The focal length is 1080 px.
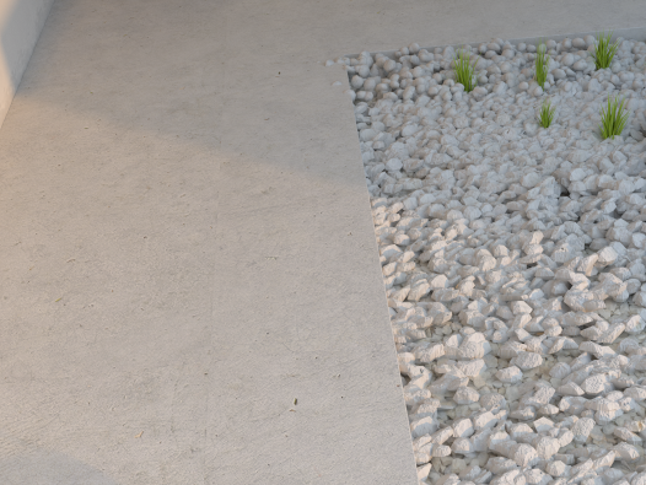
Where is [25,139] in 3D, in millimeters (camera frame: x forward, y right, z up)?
(3361, -888, 303)

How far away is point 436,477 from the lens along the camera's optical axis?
2.04 metres

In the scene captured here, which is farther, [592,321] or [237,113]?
[237,113]

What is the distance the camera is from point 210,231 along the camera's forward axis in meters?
2.80

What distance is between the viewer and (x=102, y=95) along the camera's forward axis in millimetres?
3595

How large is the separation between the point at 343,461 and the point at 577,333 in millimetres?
664

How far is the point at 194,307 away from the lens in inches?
99.1

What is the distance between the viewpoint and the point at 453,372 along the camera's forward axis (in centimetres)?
227

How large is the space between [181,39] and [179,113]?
2.02 ft

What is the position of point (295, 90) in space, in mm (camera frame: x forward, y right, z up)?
(3506, -84, 478)

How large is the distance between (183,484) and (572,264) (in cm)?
107

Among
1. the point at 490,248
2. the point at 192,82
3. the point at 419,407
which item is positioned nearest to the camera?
the point at 419,407

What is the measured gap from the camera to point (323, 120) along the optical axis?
10.8 ft

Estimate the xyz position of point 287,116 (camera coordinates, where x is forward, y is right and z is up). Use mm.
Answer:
(3348, -103, 379)

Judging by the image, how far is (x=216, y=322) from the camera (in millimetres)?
2461

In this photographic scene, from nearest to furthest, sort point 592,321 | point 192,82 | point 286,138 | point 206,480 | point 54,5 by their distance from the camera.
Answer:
point 206,480 < point 592,321 < point 286,138 < point 192,82 < point 54,5

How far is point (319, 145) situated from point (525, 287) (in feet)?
2.94

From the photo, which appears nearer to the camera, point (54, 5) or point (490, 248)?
point (490, 248)

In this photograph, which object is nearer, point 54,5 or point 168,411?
point 168,411

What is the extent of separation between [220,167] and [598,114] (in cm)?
111

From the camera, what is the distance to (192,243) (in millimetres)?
2762

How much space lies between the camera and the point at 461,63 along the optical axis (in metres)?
3.40

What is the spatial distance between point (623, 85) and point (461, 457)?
1706 mm
